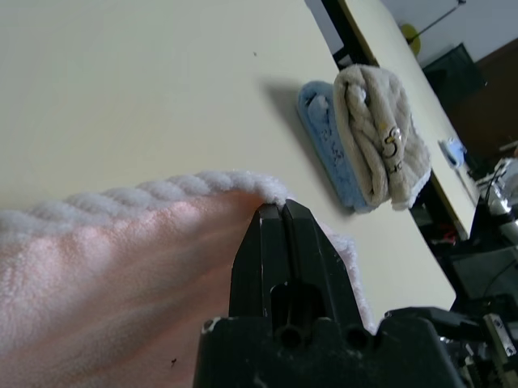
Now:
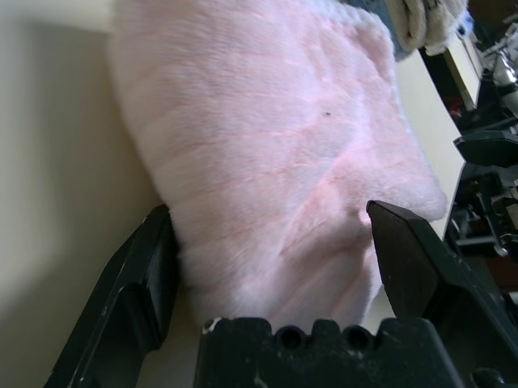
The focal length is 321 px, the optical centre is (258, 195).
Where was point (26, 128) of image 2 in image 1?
out of view
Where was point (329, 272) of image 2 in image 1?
out of view
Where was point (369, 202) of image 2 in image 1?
out of view
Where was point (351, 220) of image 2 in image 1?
out of view
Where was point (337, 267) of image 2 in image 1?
out of view
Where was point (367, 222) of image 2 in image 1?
out of view
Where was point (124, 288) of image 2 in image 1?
on the gripper
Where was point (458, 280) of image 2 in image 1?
on the gripper
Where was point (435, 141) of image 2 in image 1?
[409, 289]
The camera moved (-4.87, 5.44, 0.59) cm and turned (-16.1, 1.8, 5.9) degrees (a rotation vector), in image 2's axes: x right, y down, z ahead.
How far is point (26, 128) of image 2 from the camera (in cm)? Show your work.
Same point in image 1: out of view, so can't triangulate
Depth ≈ 9.3 cm
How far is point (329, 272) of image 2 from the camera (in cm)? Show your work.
Same point in image 1: out of view, so can't triangulate
Depth ≈ 11.6 cm
